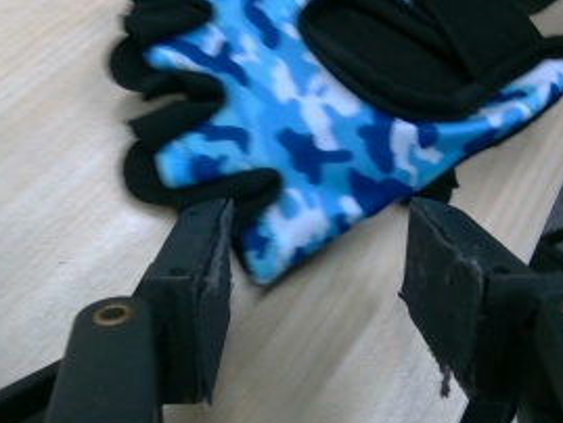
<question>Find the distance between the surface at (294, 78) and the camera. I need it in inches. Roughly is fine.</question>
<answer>Maybe 5 in.</answer>
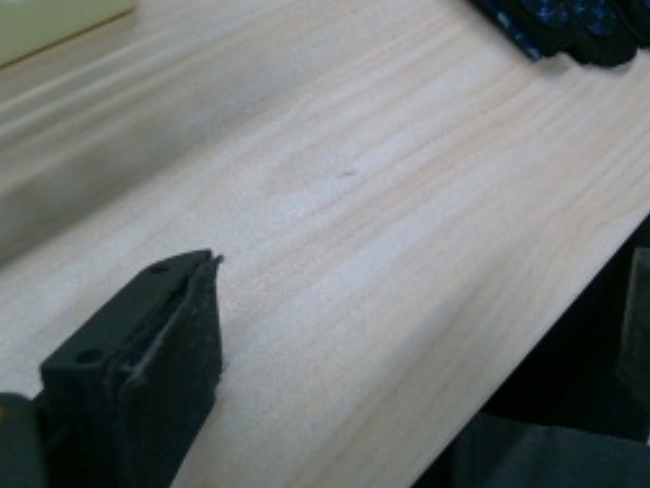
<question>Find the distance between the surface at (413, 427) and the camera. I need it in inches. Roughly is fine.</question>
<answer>Maybe 4 in.</answer>
